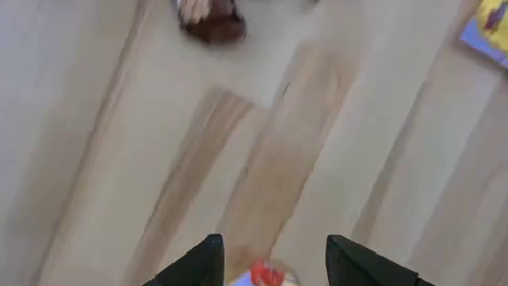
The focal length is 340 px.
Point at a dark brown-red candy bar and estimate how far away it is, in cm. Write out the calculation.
Location: (211, 20)
Endpoints: (180, 20), (244, 20)
Apparent size = 244 - 180 = 64 px
True size ~ 3.8 cm
Distance = focal length * true size / apparent size = 340 * 3.8 / 64 = 20.2 cm
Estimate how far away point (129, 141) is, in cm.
22.2
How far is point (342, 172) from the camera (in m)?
0.230
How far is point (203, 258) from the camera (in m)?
0.086
